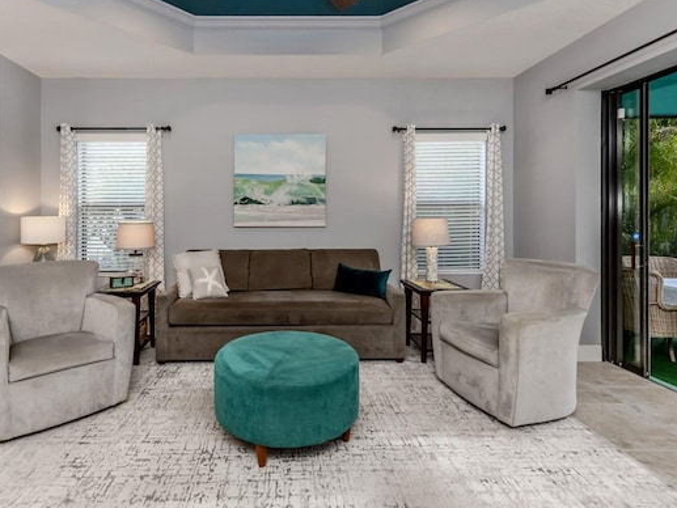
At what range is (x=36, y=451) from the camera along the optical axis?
218cm

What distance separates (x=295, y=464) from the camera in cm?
215

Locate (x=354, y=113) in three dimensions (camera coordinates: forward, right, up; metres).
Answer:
(4.73, 0.16, 1.56)

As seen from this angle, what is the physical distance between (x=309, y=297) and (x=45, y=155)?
3.34 metres

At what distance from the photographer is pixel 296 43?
394cm

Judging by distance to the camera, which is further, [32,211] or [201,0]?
[32,211]

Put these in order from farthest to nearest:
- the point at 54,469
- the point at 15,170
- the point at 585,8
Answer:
the point at 15,170
the point at 585,8
the point at 54,469

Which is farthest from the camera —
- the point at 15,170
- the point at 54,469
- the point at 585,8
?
the point at 15,170

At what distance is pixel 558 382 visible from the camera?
8.83 ft

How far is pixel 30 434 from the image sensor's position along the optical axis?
7.69 feet

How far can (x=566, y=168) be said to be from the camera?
4.01 meters

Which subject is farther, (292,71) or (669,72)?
(292,71)

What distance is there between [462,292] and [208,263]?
2328mm

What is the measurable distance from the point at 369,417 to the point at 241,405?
0.95 metres

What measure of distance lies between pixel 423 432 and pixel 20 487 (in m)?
2.12

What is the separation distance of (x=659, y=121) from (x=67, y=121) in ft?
20.1

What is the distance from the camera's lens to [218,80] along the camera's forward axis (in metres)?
4.58

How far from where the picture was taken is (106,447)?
7.37 feet

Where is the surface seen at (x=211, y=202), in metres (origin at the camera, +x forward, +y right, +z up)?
(4.62, -1.43, 0.57)

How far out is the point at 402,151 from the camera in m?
4.77

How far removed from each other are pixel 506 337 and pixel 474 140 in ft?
9.40

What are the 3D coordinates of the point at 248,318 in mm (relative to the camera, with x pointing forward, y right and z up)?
(3643, -806, -578)

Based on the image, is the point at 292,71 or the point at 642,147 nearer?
the point at 642,147
